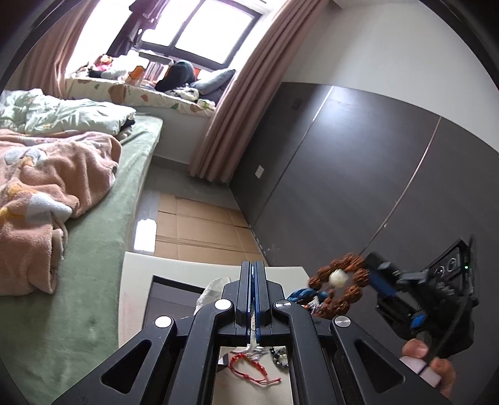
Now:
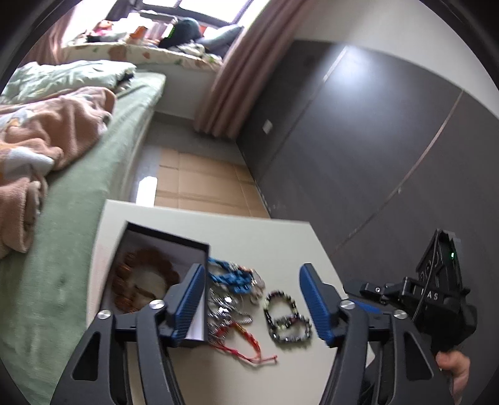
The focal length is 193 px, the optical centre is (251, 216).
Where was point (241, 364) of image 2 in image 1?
[252, 385]
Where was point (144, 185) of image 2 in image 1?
[144, 229]
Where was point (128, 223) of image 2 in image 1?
[153, 276]
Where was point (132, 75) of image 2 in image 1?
[133, 121]
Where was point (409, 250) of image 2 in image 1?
hidden
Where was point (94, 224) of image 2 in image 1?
[116, 272]
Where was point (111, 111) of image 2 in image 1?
[117, 161]
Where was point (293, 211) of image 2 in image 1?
[288, 252]
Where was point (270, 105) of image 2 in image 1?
[261, 149]
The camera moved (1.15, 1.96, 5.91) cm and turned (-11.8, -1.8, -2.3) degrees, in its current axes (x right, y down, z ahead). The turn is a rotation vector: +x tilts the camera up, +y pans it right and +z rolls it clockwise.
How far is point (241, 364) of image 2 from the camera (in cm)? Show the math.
Same point in image 1: (252, 385)
Lens distortion: too large to triangulate
Depth ≈ 18.3 cm
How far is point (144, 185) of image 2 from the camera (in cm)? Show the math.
Same point in image 1: (144, 229)
Lens distortion: too large to triangulate
Depth ≈ 89.8 cm
